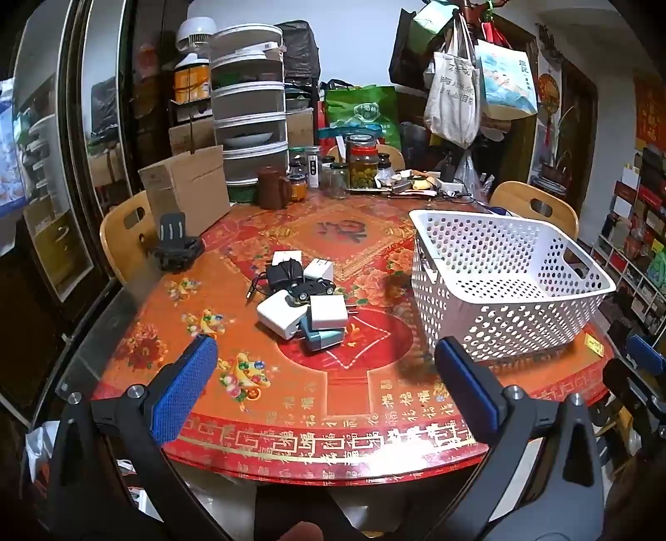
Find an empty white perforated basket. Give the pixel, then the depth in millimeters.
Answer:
(500, 287), 385 millimeters

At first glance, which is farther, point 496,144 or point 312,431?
point 496,144

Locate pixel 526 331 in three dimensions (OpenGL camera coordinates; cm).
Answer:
(23.3, -8.0, -22.2)

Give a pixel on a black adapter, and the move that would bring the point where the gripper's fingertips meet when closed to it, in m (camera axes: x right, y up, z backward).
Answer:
[284, 273], offset (-0.065, 0.018, -0.270)

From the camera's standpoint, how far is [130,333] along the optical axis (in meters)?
0.321

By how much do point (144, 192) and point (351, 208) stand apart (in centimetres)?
68.0

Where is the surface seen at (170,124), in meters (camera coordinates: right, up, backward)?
(-0.844, 0.748, -1.042)

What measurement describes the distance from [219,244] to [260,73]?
21.83 inches

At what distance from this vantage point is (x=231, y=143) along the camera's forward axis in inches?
28.49

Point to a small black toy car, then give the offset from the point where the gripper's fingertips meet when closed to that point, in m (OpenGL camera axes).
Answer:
[312,288], offset (-0.018, -0.001, -0.218)

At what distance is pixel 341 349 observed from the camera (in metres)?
0.320

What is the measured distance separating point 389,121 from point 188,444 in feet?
4.787

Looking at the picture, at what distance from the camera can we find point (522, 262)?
39.2 cm

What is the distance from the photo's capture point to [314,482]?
0.585 feet

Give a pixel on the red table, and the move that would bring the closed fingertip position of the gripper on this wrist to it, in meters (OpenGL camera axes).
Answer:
[346, 416], offset (0.022, -0.131, -0.109)

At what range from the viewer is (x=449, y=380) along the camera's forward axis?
8.2 cm

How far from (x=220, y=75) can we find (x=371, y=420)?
36.05 inches

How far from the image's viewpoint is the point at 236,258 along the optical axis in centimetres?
51.3

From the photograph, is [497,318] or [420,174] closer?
[497,318]

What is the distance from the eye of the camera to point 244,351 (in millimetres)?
318

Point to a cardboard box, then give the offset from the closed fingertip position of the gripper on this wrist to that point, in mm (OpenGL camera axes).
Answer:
[187,192], offset (-330, 202, -397)

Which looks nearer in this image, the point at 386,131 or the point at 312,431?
the point at 312,431

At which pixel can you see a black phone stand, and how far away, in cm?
(176,246), 46.7 cm
